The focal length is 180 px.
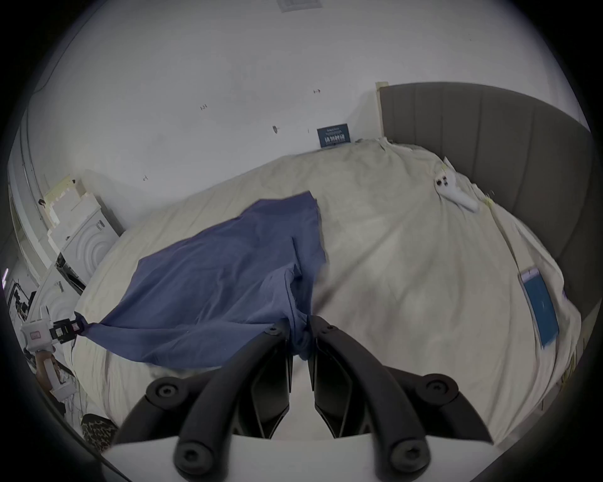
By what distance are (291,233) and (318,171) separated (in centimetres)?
36.2

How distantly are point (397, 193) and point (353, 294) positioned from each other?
0.287m

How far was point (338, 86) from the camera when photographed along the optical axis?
2.334 ft

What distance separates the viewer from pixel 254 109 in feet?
2.513

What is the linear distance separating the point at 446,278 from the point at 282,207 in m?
0.377

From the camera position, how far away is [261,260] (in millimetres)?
324

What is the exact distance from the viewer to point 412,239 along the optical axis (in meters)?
0.282

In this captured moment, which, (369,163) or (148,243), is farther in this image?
(148,243)

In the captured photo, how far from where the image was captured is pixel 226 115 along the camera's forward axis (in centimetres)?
76.7

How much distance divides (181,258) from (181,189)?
906 millimetres

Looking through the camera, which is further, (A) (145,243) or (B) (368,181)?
(A) (145,243)

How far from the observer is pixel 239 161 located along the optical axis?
94.8 centimetres

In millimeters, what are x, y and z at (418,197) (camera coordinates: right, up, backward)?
(275, 105, -357)

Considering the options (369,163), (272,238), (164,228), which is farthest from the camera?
(164,228)

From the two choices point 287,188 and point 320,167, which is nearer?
point 287,188

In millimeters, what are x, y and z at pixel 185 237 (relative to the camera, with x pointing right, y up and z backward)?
(-399, 14, -528)

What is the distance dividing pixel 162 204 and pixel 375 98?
5.206 ft

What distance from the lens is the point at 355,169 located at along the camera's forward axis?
0.543 m

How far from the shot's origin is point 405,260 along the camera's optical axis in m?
0.260

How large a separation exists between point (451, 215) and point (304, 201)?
345 mm

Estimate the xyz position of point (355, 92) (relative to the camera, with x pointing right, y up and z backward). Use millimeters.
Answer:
(294, 822, -732)

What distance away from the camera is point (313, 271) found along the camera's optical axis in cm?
28.8

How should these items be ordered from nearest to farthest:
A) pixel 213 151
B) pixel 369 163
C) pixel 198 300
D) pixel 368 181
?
1. pixel 198 300
2. pixel 368 181
3. pixel 369 163
4. pixel 213 151
